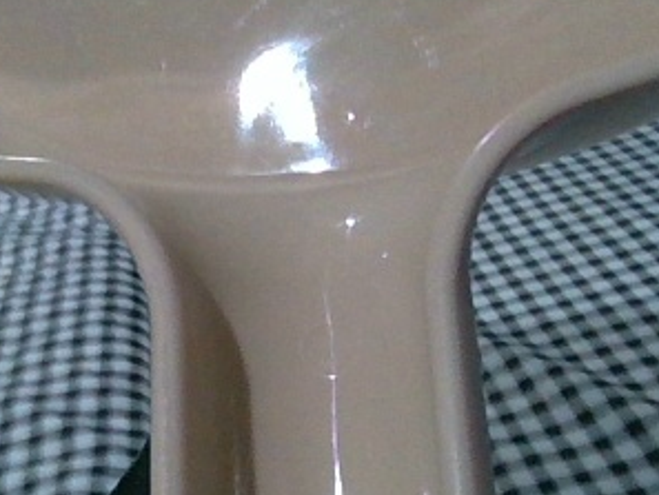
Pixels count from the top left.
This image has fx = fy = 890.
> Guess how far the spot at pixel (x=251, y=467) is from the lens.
Estimated at 8cm.
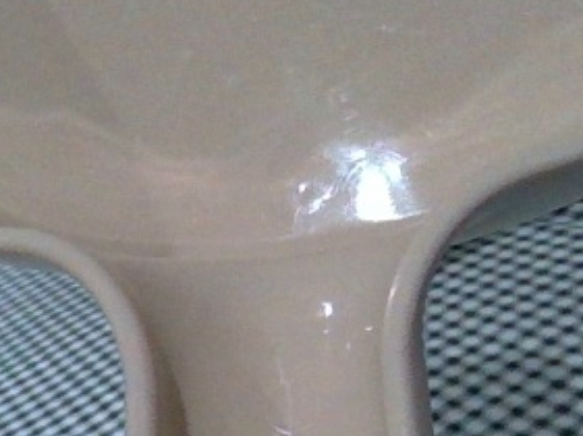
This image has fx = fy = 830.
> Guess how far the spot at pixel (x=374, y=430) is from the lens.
Estimated at 8cm.
